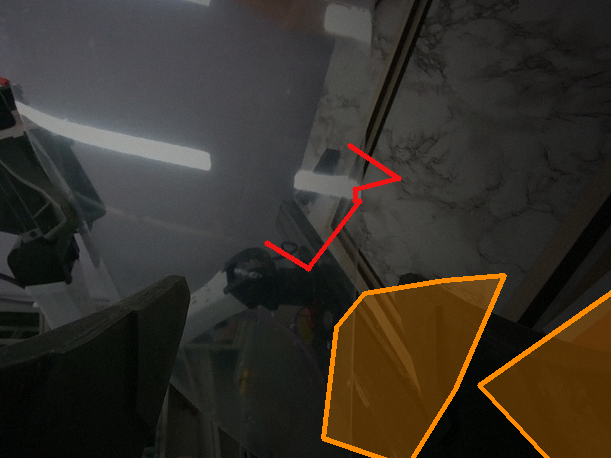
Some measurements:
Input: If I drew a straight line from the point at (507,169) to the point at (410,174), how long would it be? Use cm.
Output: 13.6 centimeters
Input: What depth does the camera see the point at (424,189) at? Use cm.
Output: 41.3 centimeters
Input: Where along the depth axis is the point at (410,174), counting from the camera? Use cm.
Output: 44.0 centimeters
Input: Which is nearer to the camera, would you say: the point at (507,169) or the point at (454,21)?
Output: the point at (507,169)
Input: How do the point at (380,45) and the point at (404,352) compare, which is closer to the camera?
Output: the point at (404,352)
